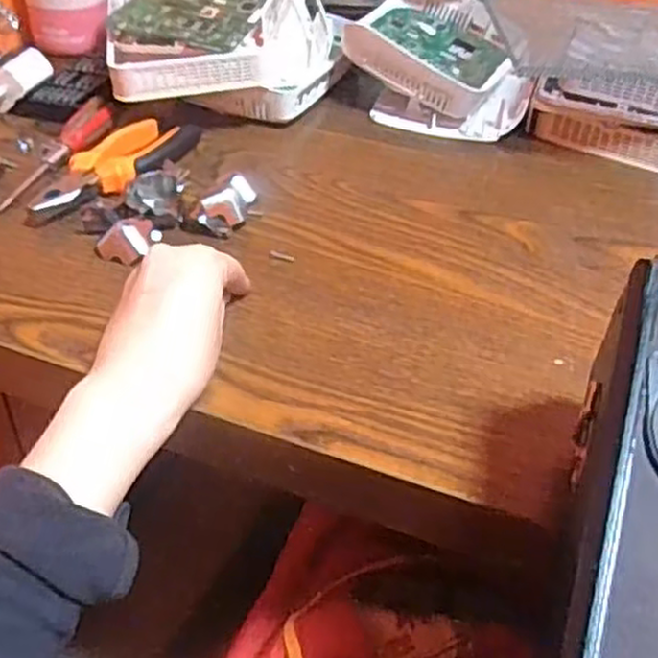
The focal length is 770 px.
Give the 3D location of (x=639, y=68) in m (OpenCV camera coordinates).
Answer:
(0.220, -0.184, 0.548)

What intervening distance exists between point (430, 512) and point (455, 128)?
30.1 cm

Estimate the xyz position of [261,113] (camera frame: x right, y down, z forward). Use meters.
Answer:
(-0.053, -0.167, 0.601)

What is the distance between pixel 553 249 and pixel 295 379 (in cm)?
20.7

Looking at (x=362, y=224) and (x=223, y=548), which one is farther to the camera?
(x=223, y=548)

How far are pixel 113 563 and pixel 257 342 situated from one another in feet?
0.478

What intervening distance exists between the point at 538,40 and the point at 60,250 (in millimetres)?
450

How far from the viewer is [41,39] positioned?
0.676m

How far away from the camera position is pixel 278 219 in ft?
1.668

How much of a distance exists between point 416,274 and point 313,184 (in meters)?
0.122

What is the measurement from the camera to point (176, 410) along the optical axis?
0.351 m

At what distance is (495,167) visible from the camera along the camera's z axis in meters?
0.587

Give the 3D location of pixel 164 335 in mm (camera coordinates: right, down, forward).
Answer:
(-77, 3, 357)

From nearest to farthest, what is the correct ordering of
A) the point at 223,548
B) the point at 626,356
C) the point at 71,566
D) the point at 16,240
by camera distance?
the point at 626,356, the point at 71,566, the point at 16,240, the point at 223,548

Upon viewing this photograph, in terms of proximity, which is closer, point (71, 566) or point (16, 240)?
point (71, 566)

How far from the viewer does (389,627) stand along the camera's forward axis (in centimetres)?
47.1

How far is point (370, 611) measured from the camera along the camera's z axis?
1.598 ft

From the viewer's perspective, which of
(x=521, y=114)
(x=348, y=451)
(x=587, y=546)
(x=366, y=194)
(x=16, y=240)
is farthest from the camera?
(x=521, y=114)

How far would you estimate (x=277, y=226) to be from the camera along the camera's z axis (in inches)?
19.77

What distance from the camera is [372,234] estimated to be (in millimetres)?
505

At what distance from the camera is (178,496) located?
1.059 meters

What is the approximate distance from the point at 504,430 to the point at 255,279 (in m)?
0.173

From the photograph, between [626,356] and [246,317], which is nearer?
[626,356]
